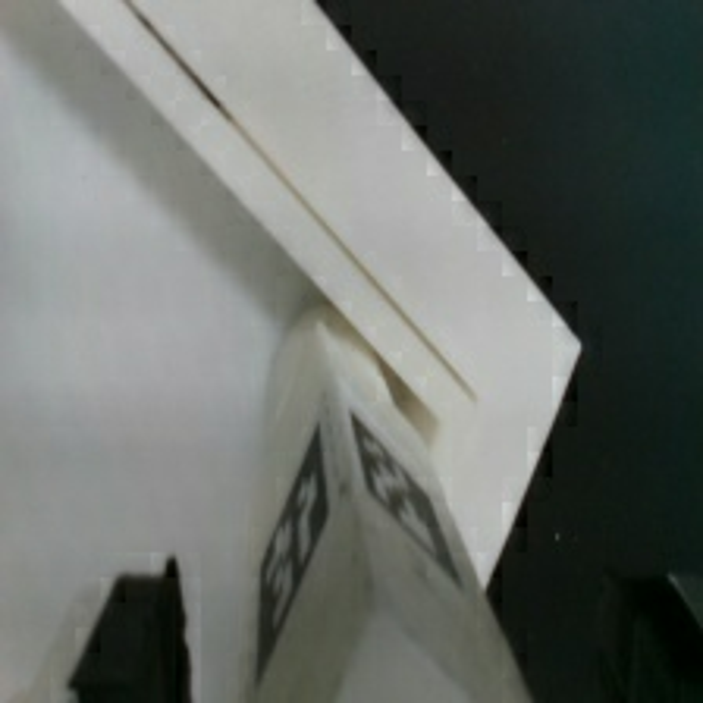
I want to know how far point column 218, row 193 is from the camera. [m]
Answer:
0.133 m
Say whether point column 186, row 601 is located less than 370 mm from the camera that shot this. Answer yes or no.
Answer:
yes
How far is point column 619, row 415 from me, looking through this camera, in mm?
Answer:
166 mm
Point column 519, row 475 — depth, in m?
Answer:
0.130 m
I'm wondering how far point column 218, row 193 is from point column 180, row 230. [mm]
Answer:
12 mm
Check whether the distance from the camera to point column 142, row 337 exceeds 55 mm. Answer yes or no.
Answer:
yes
